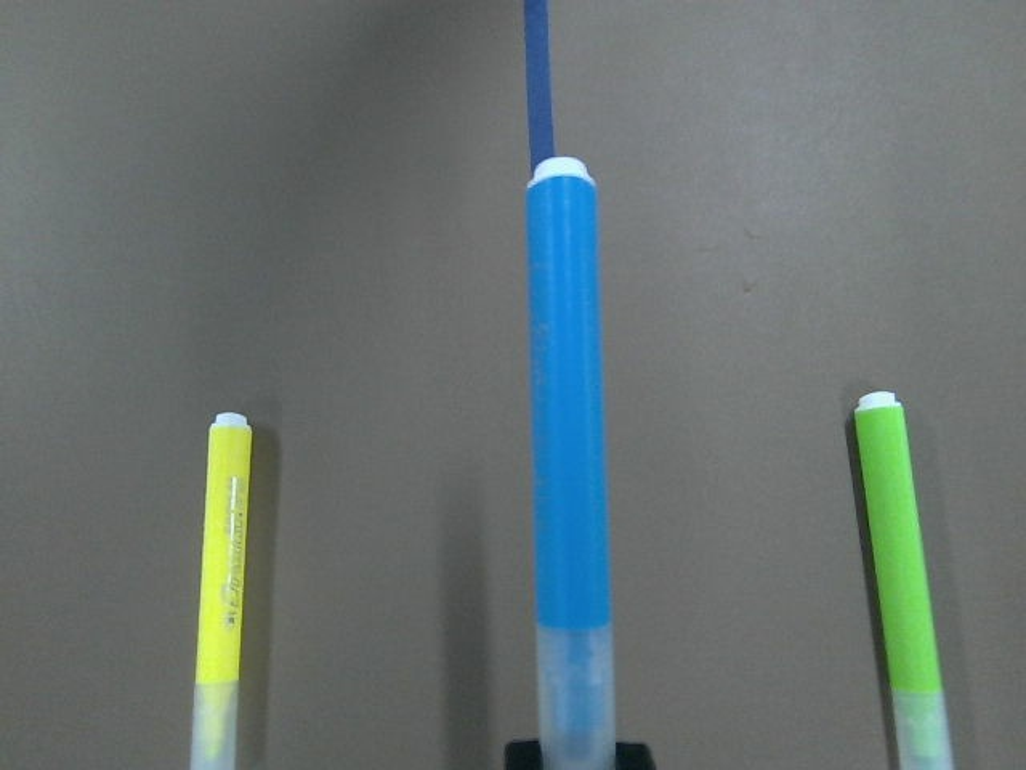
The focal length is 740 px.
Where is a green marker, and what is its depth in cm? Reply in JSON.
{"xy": [898, 544], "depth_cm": 24.2}
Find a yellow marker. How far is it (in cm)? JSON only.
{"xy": [225, 544], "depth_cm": 27.2}
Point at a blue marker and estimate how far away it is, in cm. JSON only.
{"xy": [568, 419], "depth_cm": 14.6}
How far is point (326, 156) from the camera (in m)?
0.317
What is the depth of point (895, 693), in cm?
23.8
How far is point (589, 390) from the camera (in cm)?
14.7
